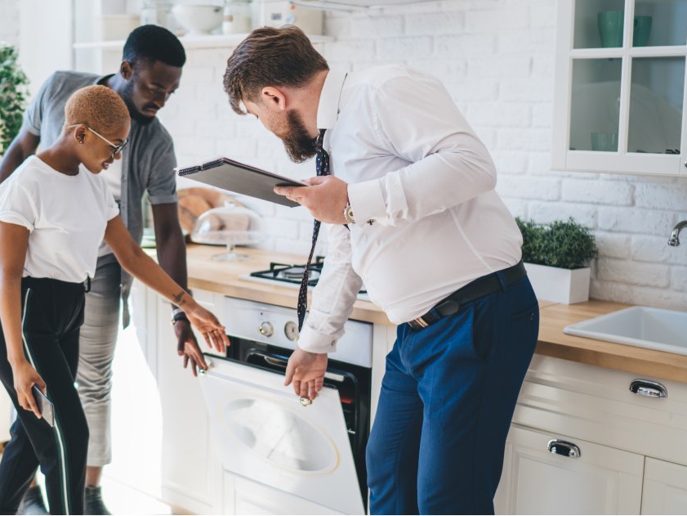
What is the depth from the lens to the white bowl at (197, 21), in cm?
326.4
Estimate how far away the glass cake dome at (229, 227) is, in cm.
336.3
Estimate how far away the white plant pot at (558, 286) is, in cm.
253.7
